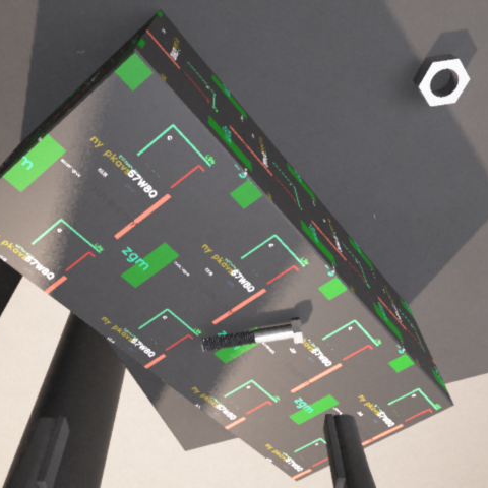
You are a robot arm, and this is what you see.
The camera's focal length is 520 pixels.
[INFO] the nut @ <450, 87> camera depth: 235 millimeters
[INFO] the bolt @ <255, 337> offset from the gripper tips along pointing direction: 65 millimeters
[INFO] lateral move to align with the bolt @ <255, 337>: Right: 19 millimeters
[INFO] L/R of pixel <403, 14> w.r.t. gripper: Right
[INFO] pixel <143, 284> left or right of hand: Left
